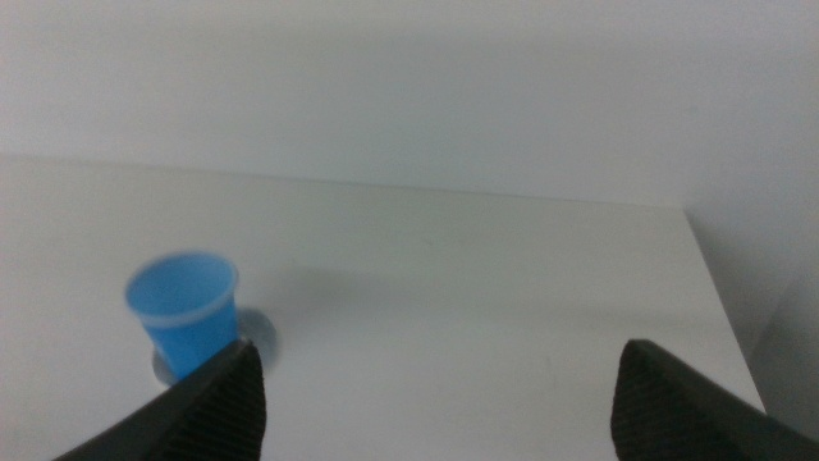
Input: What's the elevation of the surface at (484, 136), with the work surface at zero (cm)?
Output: ~7 cm
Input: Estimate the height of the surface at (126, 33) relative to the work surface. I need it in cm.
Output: ~15 cm
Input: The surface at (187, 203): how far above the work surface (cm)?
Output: ~0 cm
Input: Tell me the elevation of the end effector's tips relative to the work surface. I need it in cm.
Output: ~24 cm
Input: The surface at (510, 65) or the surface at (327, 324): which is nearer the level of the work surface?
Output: the surface at (327, 324)
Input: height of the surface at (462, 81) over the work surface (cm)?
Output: ~13 cm
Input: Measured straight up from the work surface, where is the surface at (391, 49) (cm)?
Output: ~15 cm
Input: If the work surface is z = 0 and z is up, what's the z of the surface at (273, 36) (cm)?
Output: ~16 cm
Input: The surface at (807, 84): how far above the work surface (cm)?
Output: ~14 cm
